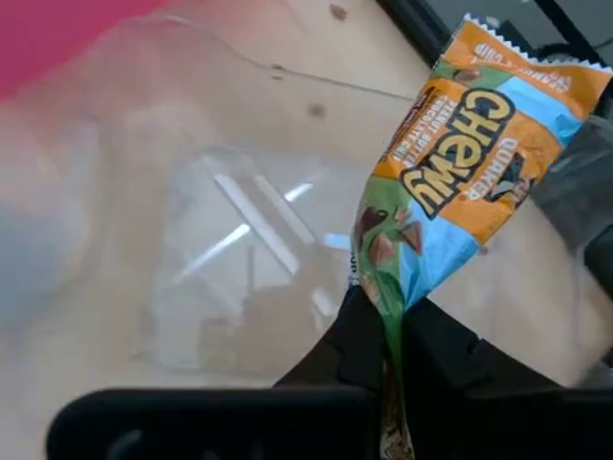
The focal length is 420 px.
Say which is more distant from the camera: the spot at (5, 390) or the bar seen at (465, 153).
the spot at (5, 390)
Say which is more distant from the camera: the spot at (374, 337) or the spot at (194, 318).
the spot at (194, 318)
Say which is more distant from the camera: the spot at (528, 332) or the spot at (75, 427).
the spot at (528, 332)
